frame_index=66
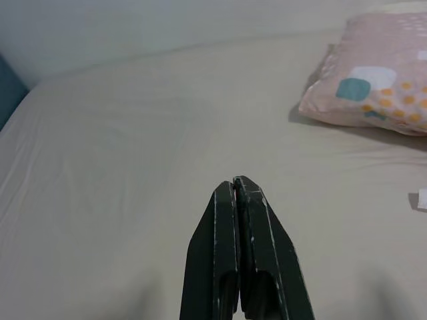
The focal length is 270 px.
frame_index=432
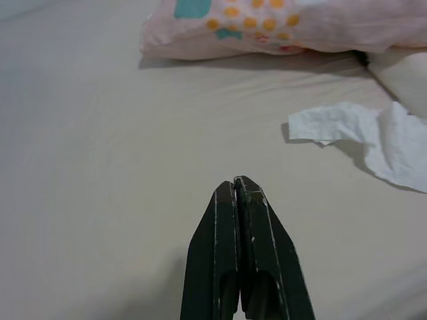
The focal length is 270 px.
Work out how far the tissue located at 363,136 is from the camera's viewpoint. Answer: 28.1 cm
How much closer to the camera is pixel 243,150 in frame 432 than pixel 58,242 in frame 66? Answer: 14.5 cm
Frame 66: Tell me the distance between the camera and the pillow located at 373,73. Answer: 45.6 cm
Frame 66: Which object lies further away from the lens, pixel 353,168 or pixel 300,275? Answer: Pixel 353,168
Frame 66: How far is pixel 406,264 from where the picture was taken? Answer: 35.8 cm
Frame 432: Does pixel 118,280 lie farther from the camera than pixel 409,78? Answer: No
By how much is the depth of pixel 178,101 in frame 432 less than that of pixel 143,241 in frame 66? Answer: 5.9 cm
